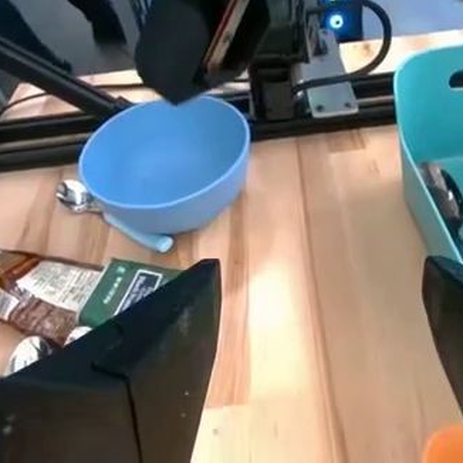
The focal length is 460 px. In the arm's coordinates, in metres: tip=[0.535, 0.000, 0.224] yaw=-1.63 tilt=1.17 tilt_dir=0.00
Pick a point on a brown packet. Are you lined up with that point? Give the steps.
Brown packet: pixel (50, 293)
Spot straight below the gripper: below the picture
Offset right in the picture ≈ -0.239 m
Offset up in the picture ≈ 0.156 m
Picture right, in the arm's axes = (cos(yaw), sin(yaw)) = (cos(-1.63), sin(-1.63)) = (-0.059, -0.998)
Picture up, in the arm's axes = (-sin(yaw), cos(yaw)) = (0.998, -0.059)
Move = offset right × picture right + offset up × picture up = -0.239 × (-0.059, -0.998) + 0.156 × (0.998, -0.059) = (0.170, 0.229) m
Target = tip + move = (0.535, 0.000) + (0.170, 0.229) = (0.705, 0.229) m
Distance to move = √(0.170² + 0.229²) = 0.285 m
Lined up (within 0.02 m)? 0.285 ≥ 0.02, so no
